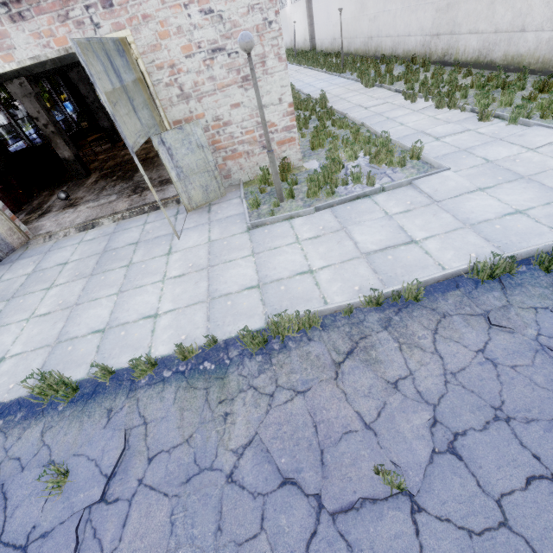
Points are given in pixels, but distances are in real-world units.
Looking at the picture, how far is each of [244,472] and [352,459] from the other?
3.83 ft

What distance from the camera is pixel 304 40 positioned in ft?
116

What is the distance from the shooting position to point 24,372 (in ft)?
15.7

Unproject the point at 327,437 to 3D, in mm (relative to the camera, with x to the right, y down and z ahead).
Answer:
(572, 1793, 3076)

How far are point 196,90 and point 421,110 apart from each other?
324 inches

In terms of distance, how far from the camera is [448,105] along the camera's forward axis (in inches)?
384

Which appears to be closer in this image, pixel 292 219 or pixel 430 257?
pixel 430 257

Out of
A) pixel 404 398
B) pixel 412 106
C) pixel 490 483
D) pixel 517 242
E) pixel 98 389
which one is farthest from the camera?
pixel 412 106

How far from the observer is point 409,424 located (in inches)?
117

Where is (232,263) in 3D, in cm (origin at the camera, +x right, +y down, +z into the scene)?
(-92, -26, 582)

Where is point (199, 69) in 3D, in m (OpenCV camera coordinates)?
(-1.93, -5.18, 6.92)

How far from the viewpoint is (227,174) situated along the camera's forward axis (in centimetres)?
868

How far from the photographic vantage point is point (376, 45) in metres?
20.1

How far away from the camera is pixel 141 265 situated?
6535 mm

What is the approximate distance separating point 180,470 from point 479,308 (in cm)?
437

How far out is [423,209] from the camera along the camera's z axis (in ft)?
19.0

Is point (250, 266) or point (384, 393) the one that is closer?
point (384, 393)

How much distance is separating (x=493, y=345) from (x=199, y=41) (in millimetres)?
8493

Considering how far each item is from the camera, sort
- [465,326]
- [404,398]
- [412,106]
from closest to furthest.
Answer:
[404,398] < [465,326] < [412,106]

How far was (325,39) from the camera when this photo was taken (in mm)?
28766

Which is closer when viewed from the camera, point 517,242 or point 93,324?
point 517,242

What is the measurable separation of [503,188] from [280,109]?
580 centimetres

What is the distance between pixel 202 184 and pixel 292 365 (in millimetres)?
5740
